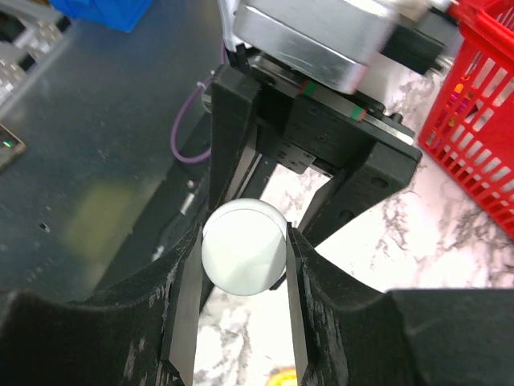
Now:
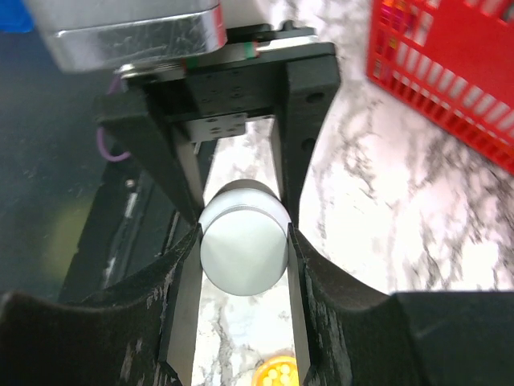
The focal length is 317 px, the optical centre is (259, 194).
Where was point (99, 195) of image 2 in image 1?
[160, 188]
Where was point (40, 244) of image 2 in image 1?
[99, 217]
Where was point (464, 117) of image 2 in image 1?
[500, 200]
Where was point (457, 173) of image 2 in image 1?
[482, 246]
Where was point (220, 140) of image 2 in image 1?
[279, 166]
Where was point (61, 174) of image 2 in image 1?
[131, 161]
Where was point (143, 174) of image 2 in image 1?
[204, 178]
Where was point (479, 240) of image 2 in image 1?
hidden
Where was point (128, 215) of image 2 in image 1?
[182, 212]
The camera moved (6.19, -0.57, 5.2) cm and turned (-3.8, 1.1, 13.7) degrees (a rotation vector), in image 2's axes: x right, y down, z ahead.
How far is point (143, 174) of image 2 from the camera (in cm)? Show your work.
Same point in image 1: (204, 178)
Lens distortion: small
Corrected for the turn = (204, 178) rotated by (3.8, -1.1, -13.7) degrees = (193, 171)
Shift in x = 193 - 143 = 50 px
Pixels from centre = 193 - 259 = -66 px
Depth = (focal length * move right - pixels from centre * move ahead) / shift = (317 * 6.19 - (-66) * 5.2) / 50 = (1962.23 - (-343.2)) / 50 = 2305.43 / 50 = 46.1 cm
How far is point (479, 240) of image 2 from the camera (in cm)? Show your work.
Same point in image 1: hidden, so can't triangulate
Estimated depth ~ 38.2 cm
